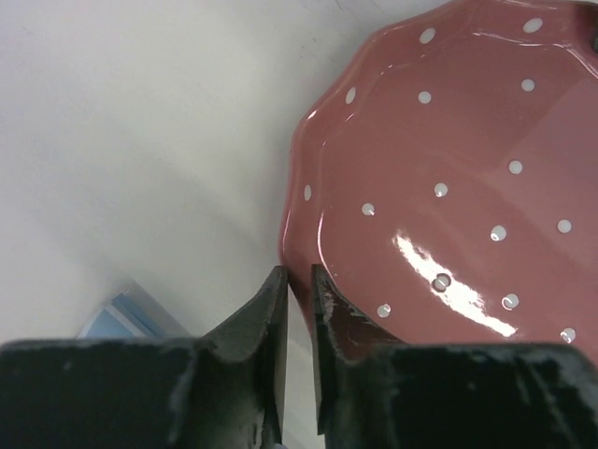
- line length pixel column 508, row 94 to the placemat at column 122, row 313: 7.6 in.
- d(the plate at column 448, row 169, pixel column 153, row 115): 5.4 in.
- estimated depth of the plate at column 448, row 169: 6.3 in.
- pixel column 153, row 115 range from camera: 6.7 in.
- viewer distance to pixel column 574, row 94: 6.3 in.
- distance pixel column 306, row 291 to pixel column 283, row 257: 0.7 in.
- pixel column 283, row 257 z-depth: 6.0 in.
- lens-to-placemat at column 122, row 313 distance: 6.1 in.
